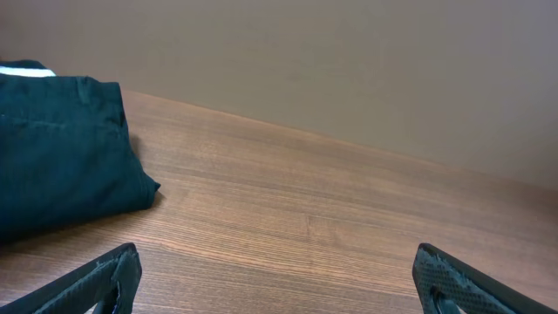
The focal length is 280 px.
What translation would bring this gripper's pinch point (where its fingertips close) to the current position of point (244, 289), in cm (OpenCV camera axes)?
(-3.3, 9.2, 17.4)

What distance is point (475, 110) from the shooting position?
59.8cm

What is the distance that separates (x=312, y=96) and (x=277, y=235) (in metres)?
0.338

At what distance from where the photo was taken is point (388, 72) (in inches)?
22.02

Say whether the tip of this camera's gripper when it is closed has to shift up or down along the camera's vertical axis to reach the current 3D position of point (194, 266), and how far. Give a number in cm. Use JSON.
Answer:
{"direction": "down", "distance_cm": 7.3}

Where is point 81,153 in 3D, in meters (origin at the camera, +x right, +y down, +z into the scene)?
(-0.199, -0.004, 0.282)

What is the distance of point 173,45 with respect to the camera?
0.538 meters

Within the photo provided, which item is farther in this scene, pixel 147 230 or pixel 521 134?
pixel 521 134

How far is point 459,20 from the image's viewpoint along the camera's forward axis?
20.00 inches

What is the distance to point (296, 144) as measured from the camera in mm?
563

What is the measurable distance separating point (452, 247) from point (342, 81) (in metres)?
0.350

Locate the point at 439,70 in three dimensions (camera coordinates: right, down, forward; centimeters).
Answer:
(31.6, -17.3, 55.5)

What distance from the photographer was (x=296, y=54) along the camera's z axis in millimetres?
544

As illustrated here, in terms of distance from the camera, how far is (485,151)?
2.133 feet

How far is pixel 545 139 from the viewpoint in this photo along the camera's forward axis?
0.633 meters

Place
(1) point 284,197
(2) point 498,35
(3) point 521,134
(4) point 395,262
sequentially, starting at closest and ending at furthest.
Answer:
(4) point 395,262 < (1) point 284,197 < (2) point 498,35 < (3) point 521,134

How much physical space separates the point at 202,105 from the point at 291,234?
1.216 ft

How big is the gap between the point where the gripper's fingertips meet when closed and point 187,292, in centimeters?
19.7

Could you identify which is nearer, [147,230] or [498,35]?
[147,230]

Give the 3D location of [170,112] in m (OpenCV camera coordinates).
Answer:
(-0.212, -0.088, 0.546)

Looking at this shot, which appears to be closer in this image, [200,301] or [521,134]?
[200,301]

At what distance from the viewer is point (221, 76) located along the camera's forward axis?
568 mm

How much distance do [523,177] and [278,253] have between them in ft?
2.319

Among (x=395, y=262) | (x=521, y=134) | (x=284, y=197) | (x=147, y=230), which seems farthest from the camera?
(x=521, y=134)

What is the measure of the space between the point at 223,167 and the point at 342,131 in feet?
1.004

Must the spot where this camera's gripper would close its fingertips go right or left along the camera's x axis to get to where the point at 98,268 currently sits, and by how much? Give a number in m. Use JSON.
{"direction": "left", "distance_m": 0.047}

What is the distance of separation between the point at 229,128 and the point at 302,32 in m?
0.225
